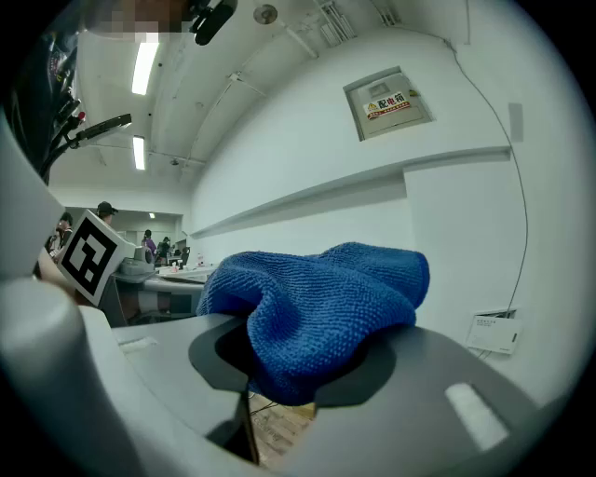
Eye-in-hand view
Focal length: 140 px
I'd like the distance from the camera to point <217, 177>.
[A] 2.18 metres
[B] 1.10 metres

[A]

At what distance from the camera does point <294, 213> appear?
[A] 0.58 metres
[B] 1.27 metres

[B]

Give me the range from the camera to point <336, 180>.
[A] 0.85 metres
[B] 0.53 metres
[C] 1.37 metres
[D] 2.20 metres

[A]

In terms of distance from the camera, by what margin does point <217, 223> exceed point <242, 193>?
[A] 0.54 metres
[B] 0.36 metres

[A]

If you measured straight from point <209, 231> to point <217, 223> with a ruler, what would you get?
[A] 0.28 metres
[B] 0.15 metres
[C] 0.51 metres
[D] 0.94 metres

[D]

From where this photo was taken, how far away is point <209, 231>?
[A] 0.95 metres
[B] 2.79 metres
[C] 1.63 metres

[B]

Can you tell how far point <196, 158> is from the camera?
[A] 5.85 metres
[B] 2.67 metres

[B]

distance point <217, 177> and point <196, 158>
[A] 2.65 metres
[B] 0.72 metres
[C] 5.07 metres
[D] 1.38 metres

[D]

